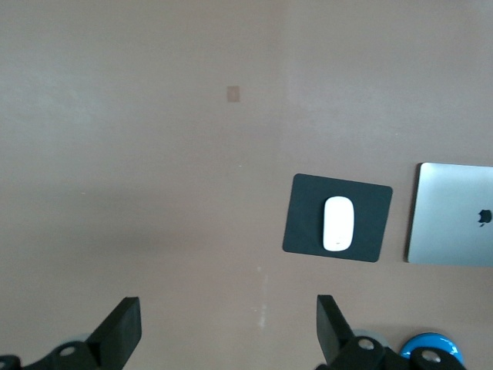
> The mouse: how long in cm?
roughly 11.0 cm
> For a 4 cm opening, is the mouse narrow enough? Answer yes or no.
no
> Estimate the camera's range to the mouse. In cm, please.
roughly 58.7 cm
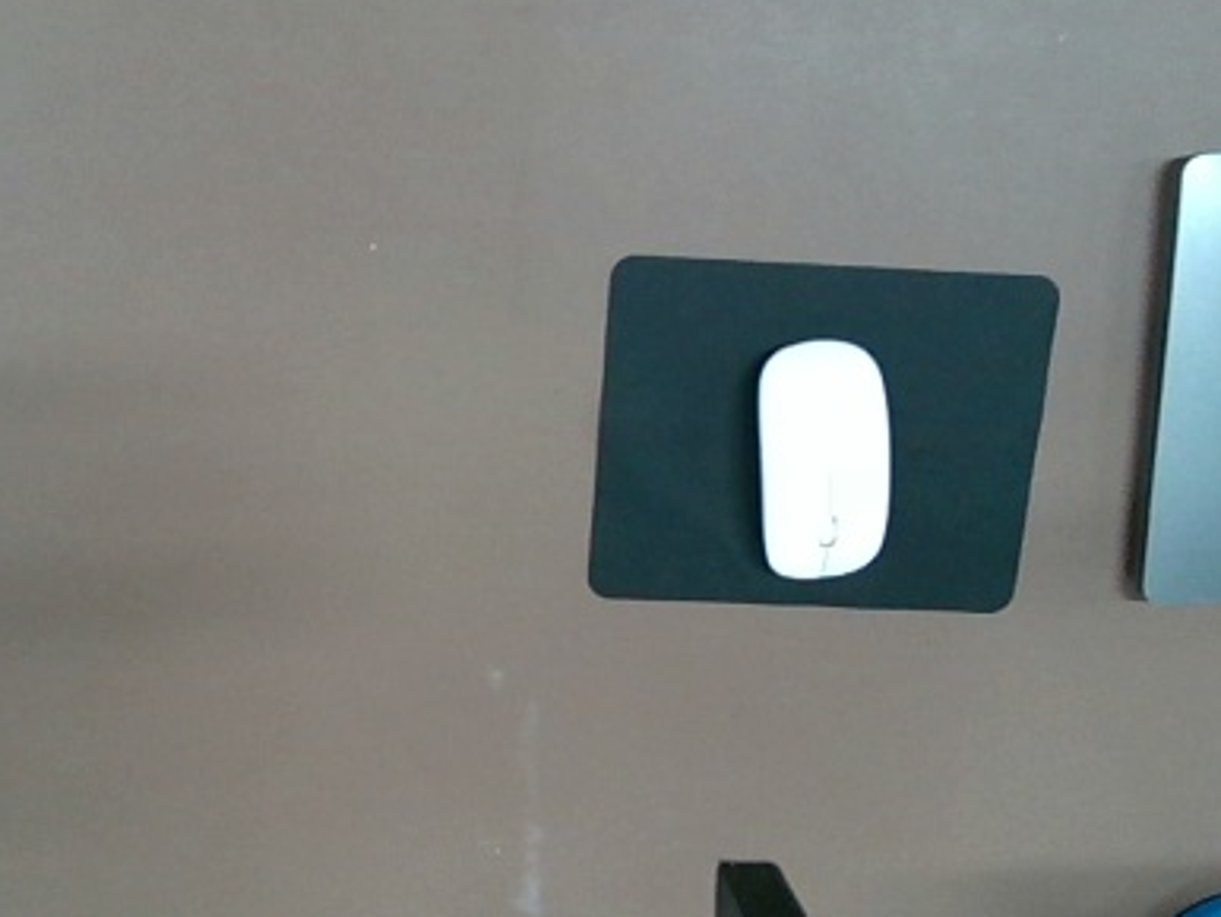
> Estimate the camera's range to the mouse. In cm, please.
roughly 55.1 cm
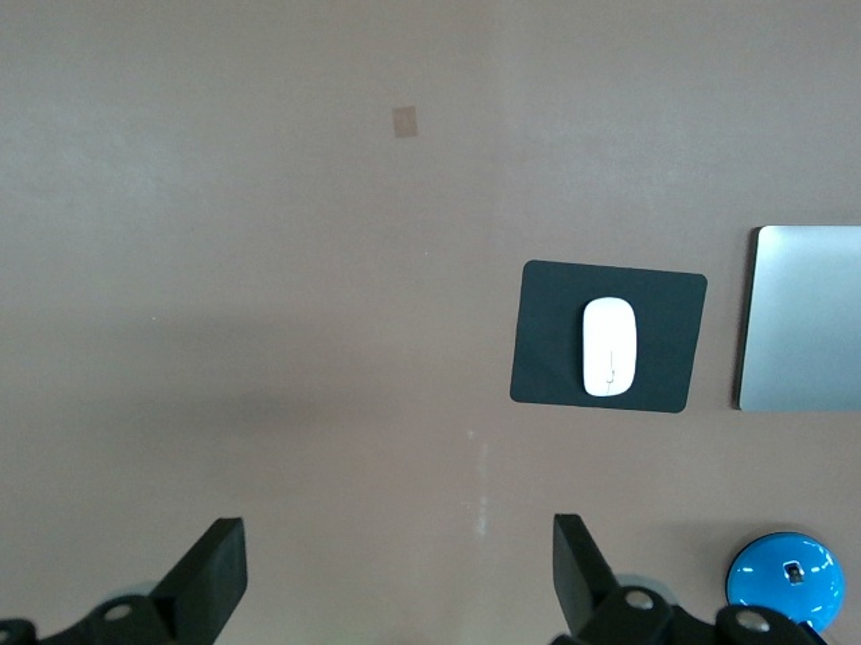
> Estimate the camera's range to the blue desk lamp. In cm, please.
roughly 62.9 cm
